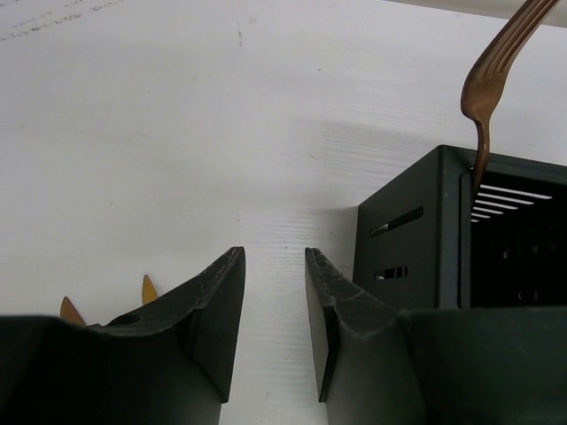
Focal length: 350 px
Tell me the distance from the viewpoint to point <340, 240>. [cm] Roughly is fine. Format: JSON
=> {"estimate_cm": 29}
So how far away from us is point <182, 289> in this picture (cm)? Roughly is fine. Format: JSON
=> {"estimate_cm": 10}
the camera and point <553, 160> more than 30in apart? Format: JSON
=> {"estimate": false}
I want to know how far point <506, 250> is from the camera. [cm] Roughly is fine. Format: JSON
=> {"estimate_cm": 24}
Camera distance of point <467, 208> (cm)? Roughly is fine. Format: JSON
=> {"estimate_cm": 17}
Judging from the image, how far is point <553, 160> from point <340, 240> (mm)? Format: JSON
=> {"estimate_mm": 230}
